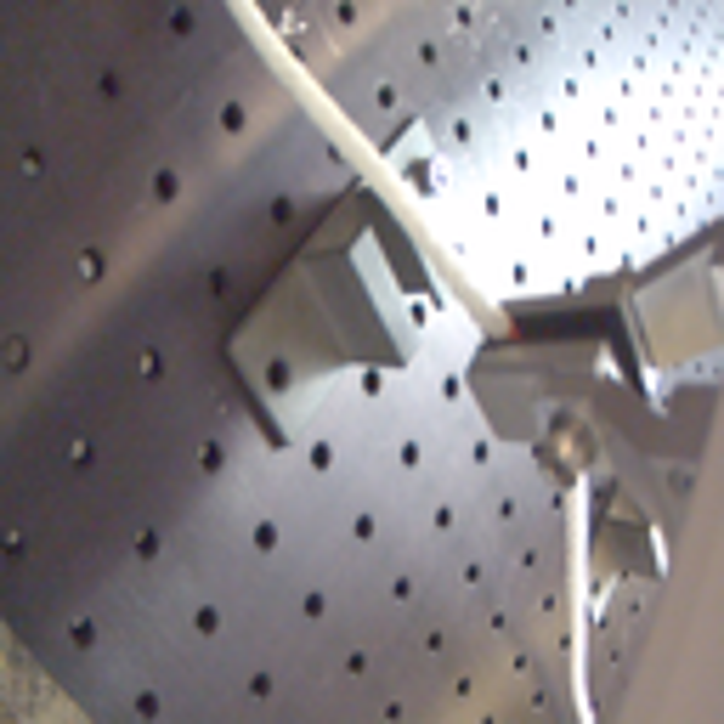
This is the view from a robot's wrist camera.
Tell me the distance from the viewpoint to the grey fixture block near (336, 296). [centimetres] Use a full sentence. The distance from the camera to the grey fixture block near (336, 296) is 16.1 centimetres.
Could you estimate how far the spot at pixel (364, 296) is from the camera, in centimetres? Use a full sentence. The distance between the lens and the spot at pixel (364, 296) is 15.2 centimetres.
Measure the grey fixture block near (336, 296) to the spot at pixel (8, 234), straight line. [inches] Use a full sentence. The distance of the grey fixture block near (336, 296) from the spot at pixel (8, 234) is about 3.4 inches.
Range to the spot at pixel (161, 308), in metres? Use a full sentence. The estimated depth of the spot at pixel (161, 308) from the camera is 0.146 metres.
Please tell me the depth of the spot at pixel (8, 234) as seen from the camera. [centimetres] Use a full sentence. From where the picture was taken, the spot at pixel (8, 234) is about 12.1 centimetres away.
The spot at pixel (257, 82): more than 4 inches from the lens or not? yes
